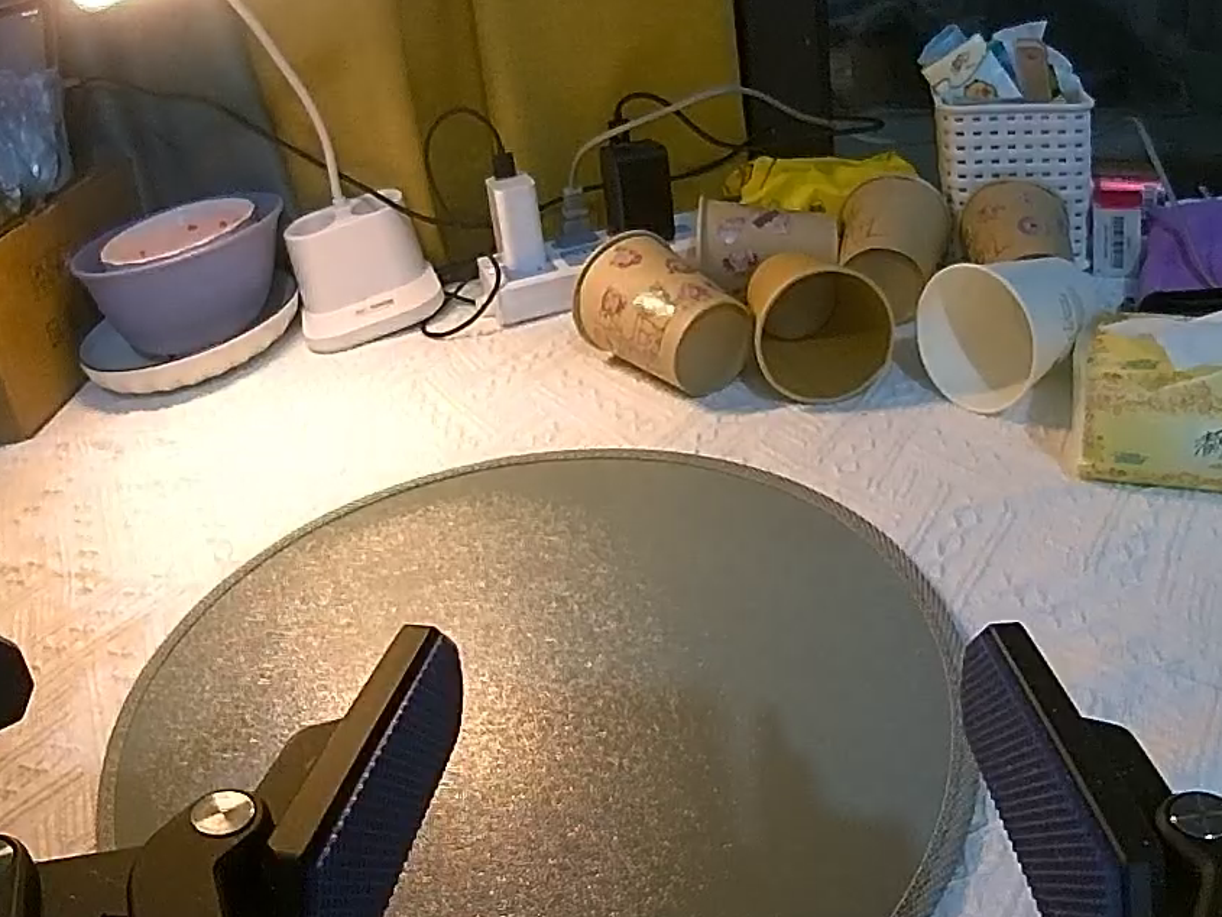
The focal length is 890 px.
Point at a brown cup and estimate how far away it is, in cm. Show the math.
Pixel: (820, 326)
Opposite edges: (755, 330), (893, 330)
Span in pixels = 893 − 755 = 138 px
True span ≈ 7.2 cm
Distance = focal length × true span / span in pixels = 890 × 7.2 / 138 = 46.4 cm
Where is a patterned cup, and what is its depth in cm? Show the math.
Pixel: (654, 316)
Opposite edges: (588, 261), (734, 380)
Span in pixels = √((734 − 588)² + (380 − 261)²) = 188 px
True span ≈ 10.2 cm
Distance = focal length × true span / span in pixels = 890 × 10.2 / 188 = 48.3 cm
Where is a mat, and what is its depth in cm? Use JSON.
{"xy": [548, 612], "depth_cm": 32.5}
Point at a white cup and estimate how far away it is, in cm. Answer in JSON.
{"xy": [998, 333], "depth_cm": 41.3}
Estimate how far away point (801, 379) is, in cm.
45.0
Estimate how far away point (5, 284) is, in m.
0.45
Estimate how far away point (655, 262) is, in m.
0.47
